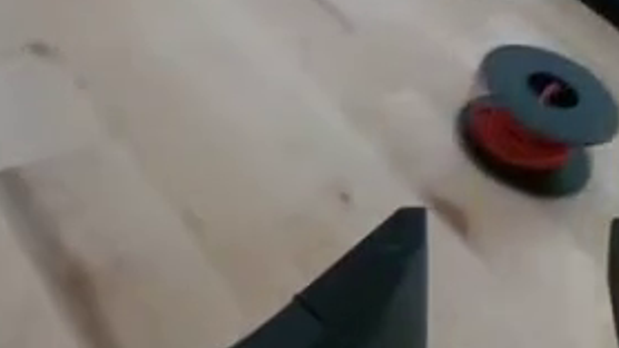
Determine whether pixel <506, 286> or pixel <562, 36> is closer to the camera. pixel <506, 286>
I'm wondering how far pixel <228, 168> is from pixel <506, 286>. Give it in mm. 112 mm
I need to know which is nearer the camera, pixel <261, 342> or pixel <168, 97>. pixel <261, 342>
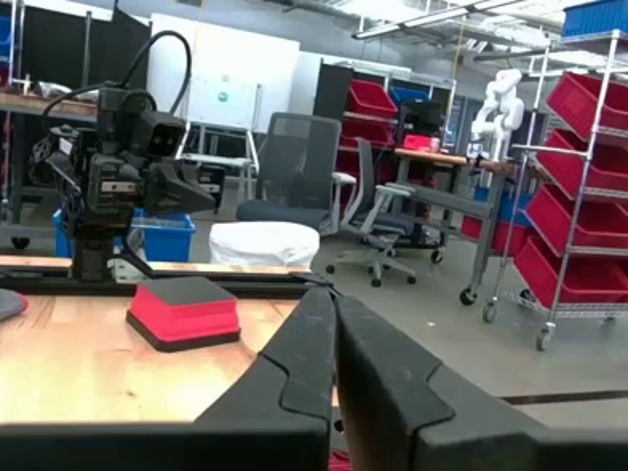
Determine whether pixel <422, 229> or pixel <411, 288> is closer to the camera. pixel <411, 288>
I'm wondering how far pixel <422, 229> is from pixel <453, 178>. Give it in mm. 633 mm
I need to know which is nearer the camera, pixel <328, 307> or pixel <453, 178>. pixel <328, 307>
